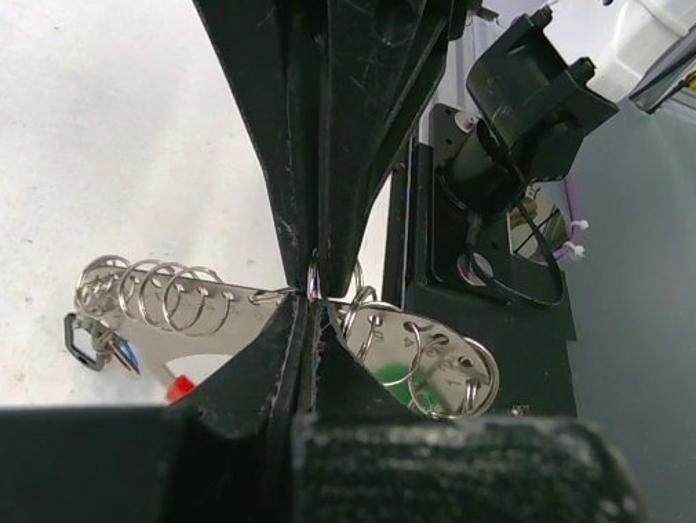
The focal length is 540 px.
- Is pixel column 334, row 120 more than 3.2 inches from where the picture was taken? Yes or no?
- yes
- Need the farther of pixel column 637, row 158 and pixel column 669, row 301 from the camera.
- pixel column 637, row 158
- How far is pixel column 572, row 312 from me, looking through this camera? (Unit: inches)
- 17.3 inches
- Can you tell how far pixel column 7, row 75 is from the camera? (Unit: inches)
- 14.1 inches
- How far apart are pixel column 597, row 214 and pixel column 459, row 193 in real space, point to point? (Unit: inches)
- 6.7 inches
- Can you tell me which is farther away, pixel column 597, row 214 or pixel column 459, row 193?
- pixel column 597, row 214
